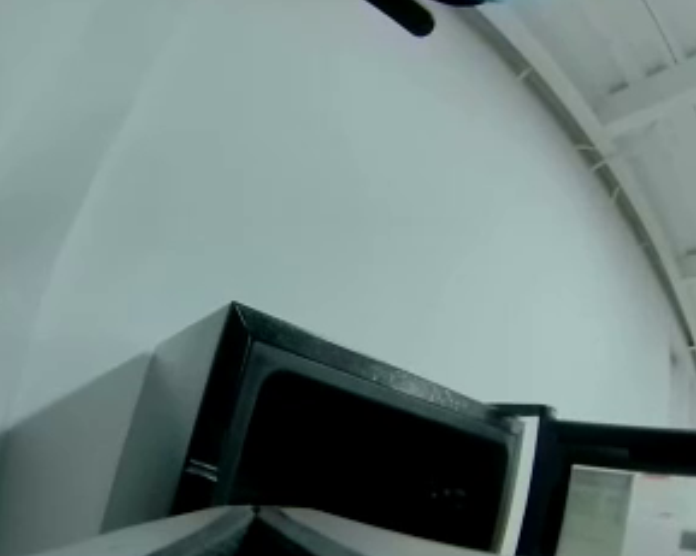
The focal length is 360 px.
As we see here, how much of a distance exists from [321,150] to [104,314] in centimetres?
56.4

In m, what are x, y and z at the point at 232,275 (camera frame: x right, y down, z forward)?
(-0.189, -0.006, 0.582)

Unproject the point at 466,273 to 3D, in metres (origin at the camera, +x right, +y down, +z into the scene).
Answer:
(0.325, -0.016, 1.026)

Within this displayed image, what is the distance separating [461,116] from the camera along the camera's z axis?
49.84 inches

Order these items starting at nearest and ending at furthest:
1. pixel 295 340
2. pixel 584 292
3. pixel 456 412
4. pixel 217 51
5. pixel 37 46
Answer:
pixel 295 340
pixel 456 412
pixel 37 46
pixel 217 51
pixel 584 292

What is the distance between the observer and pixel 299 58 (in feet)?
2.741

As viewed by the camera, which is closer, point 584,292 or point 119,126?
point 119,126

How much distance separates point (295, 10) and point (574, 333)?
150.9cm

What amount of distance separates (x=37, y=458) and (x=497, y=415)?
1.865 ft

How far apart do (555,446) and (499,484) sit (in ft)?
0.249

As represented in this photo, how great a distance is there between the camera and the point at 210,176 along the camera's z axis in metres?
0.600

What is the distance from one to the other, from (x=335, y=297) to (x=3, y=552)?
69.1 centimetres

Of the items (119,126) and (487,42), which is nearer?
(119,126)

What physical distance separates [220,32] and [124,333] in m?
0.681

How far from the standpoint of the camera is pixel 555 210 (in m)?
1.604

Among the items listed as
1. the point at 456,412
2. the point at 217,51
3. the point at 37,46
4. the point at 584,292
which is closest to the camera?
the point at 456,412

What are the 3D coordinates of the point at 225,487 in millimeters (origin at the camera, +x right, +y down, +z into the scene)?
(-67, 123, 182)

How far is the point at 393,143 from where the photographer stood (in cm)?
96.6

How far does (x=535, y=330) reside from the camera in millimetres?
1228

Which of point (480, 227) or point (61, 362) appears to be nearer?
point (61, 362)

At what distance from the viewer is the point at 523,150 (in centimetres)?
155.2

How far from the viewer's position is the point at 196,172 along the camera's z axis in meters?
0.584

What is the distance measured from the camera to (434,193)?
3.357 ft
